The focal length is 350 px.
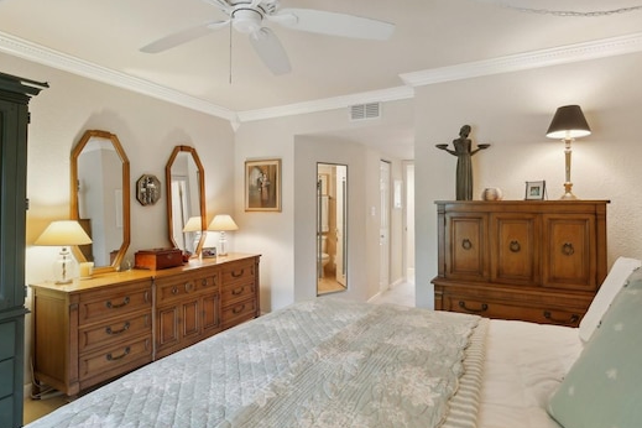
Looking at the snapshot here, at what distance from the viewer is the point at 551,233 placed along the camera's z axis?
2.39 m

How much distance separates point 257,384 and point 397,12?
2.15 m

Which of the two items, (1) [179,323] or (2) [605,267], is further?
(1) [179,323]

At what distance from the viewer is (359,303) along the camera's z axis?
2.11 m

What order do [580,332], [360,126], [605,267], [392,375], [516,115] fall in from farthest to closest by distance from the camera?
[360,126] → [516,115] → [605,267] → [580,332] → [392,375]

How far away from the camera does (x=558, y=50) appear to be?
8.90 feet

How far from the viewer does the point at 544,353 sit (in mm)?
1403

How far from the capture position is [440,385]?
3.67 ft

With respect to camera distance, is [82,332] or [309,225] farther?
[309,225]

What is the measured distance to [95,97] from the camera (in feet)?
9.63

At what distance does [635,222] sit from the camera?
260 centimetres

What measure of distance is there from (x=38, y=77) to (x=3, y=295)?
1.69m

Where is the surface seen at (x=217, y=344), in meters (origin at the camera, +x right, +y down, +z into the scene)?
(-0.43, 0.53, 1.44)

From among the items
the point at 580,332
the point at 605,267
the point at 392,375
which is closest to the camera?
the point at 392,375

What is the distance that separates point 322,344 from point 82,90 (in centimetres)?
286

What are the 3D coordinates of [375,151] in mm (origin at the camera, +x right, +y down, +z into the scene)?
(788, -919, 5227)

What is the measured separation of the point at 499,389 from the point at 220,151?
3838mm

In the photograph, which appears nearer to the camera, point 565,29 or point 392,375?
point 392,375

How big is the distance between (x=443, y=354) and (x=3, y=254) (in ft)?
7.06

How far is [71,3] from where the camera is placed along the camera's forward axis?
1.98 meters

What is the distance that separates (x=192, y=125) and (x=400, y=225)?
3.96 metres

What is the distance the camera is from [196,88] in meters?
3.51

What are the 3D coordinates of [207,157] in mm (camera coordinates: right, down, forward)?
(-1335, -658, 4080)
